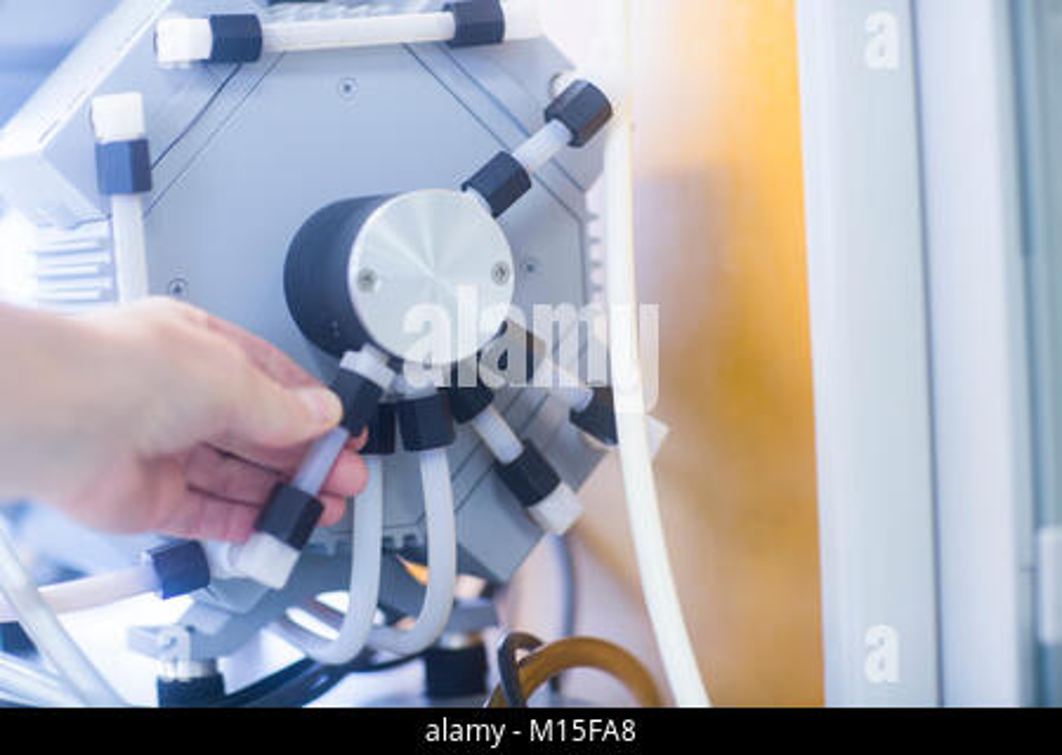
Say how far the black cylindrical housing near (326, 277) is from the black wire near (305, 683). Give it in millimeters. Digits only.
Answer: 266
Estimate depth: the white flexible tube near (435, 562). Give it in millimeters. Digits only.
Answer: 694
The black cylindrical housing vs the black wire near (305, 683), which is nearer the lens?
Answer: black cylindrical housing
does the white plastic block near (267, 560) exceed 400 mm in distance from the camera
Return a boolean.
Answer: True
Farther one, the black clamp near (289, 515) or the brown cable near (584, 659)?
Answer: brown cable
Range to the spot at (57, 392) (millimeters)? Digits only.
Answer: 589
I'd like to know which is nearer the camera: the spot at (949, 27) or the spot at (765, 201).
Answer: spot at (949, 27)
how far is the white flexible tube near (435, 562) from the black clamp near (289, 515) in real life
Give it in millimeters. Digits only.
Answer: 63
